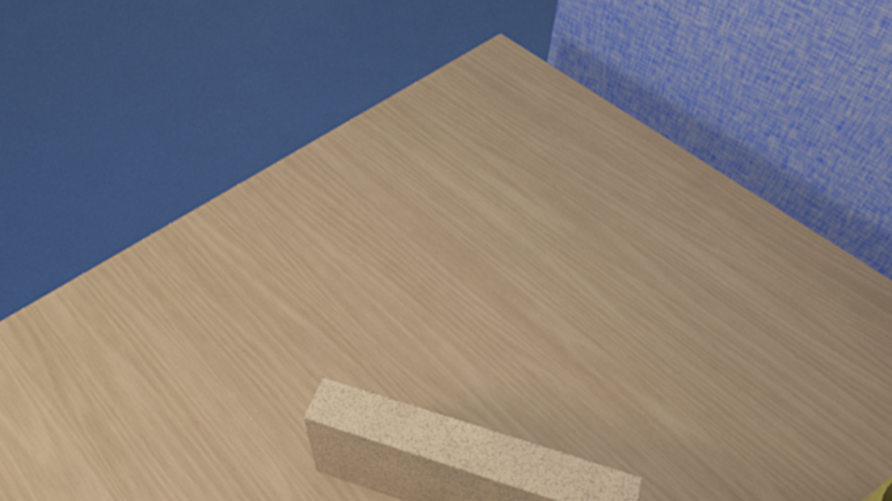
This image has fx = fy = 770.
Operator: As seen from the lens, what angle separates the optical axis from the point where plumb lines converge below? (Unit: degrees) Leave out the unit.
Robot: 39
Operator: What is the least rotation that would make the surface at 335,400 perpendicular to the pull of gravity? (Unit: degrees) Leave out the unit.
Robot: 0
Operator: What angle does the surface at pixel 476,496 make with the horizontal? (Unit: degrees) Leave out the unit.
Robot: 90
